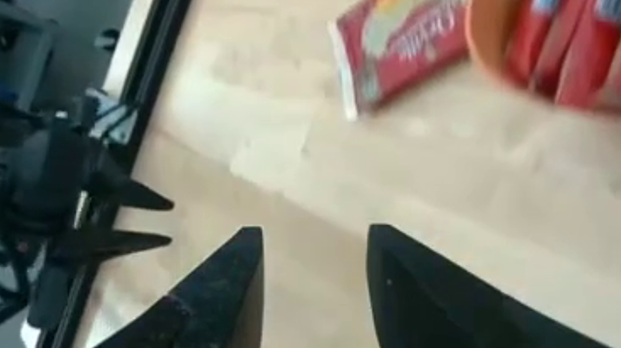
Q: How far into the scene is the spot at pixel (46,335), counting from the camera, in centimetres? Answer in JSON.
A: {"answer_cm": 78.3}
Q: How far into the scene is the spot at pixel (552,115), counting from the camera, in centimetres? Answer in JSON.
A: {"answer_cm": 37.7}
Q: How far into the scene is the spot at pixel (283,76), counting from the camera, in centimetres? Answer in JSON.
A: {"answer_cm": 56.8}
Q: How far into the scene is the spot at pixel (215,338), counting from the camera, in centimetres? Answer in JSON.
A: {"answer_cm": 6.2}
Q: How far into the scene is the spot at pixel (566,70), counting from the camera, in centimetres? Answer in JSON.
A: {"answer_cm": 27.5}
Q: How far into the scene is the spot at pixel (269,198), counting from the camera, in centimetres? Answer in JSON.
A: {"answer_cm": 54.6}
